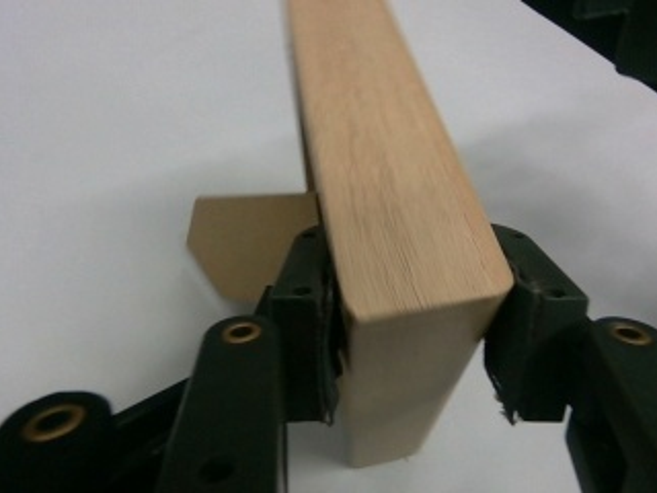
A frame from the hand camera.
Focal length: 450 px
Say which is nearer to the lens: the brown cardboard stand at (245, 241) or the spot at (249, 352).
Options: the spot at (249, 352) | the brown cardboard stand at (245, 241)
the spot at (249, 352)
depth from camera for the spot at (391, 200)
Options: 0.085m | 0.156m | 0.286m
0.085m
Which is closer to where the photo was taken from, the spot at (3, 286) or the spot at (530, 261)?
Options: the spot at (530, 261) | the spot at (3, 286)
the spot at (530, 261)
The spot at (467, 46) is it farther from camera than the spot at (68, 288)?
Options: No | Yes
Yes
